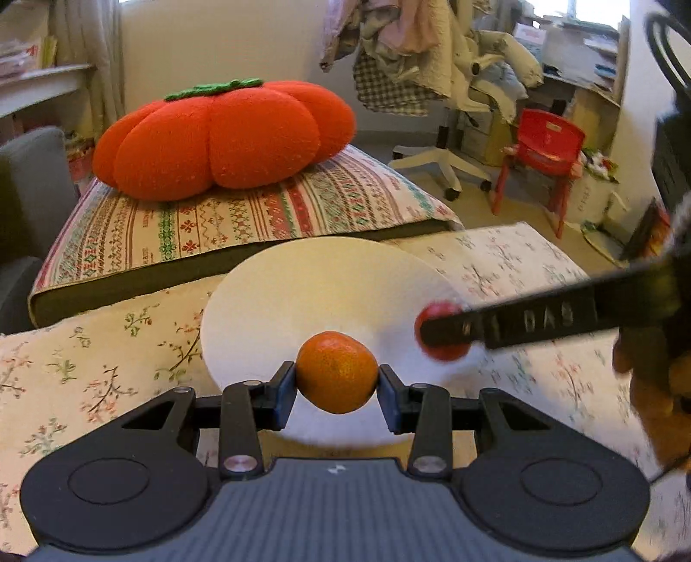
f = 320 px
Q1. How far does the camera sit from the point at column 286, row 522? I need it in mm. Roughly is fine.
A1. approximately 44mm

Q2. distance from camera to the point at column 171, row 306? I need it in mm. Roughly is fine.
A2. approximately 274mm

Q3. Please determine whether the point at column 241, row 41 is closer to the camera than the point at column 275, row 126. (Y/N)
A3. N

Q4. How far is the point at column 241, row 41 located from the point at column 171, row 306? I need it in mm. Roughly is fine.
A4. approximately 1737mm

